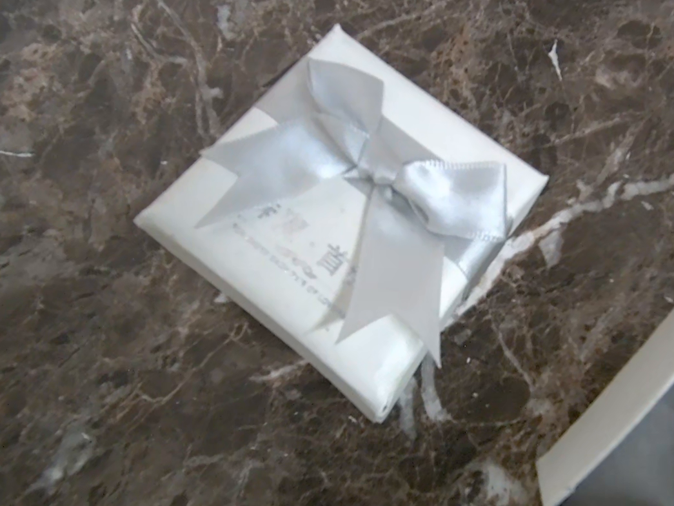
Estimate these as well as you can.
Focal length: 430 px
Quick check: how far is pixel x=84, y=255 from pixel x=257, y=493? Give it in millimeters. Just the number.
88
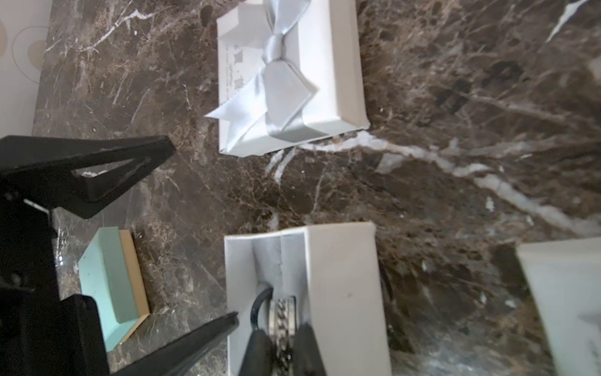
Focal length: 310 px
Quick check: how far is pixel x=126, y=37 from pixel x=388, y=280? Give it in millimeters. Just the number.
346
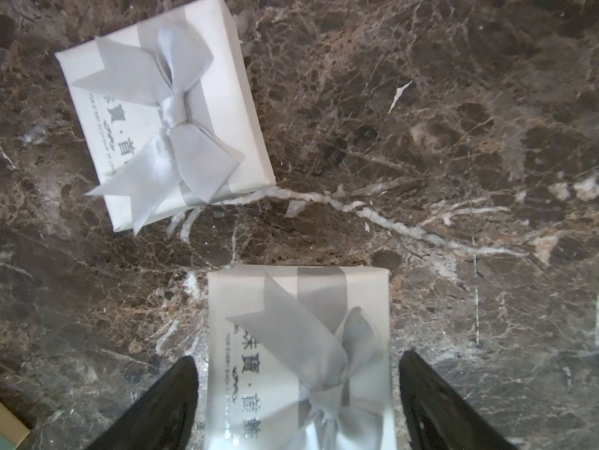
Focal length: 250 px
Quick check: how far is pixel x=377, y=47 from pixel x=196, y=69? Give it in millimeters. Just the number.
92
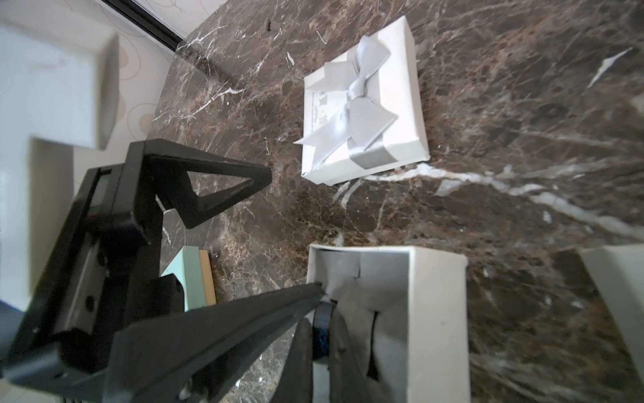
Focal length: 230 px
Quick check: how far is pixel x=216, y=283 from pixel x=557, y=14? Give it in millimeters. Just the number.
306
